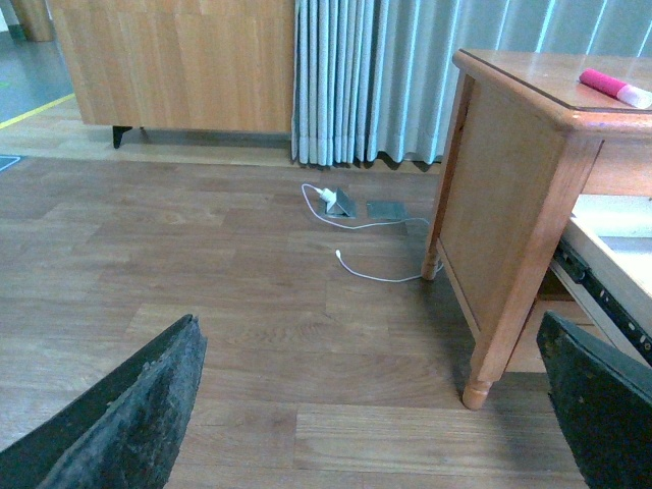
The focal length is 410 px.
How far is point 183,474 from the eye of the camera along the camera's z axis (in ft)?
1.980

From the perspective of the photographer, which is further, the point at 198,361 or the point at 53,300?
the point at 53,300

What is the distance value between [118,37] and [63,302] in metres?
1.045

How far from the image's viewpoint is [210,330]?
2.819 ft

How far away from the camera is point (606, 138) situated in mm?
407

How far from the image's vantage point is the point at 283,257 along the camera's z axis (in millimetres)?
1089

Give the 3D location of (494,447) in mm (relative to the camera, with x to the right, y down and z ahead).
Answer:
(272, 318, 650)

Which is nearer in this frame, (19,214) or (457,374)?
(457,374)

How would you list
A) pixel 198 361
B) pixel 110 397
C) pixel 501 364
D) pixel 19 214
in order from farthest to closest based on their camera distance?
pixel 19 214 → pixel 501 364 → pixel 198 361 → pixel 110 397

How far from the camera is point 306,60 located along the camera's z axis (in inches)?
53.99

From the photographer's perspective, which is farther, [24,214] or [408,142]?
[408,142]

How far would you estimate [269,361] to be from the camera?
79.5 centimetres

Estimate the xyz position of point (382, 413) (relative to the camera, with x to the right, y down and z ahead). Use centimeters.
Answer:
(9.8, 28.2, 70.3)

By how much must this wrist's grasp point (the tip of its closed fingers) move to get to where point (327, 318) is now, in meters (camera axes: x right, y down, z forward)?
(-0.006, 0.132, 0.800)

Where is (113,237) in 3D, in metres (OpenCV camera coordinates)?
(-0.597, -0.035, 1.137)

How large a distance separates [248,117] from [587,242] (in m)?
1.412

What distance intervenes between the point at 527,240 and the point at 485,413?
1.192 ft

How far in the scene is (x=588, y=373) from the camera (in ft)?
0.265

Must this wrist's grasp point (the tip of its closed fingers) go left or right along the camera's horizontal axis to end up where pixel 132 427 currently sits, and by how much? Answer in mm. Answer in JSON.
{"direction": "left", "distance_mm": 45}

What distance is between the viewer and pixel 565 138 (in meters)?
0.414

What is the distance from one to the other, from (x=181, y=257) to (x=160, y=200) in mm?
355

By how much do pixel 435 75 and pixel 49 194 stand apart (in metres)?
1.409

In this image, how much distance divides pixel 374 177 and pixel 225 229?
2.067 ft

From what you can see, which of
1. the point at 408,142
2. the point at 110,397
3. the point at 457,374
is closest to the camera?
the point at 110,397

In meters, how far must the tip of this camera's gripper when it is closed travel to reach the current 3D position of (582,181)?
0.446

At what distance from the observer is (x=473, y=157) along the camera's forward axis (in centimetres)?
71.1

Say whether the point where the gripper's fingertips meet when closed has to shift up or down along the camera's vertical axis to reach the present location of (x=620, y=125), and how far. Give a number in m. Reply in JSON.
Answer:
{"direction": "up", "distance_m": 0.141}
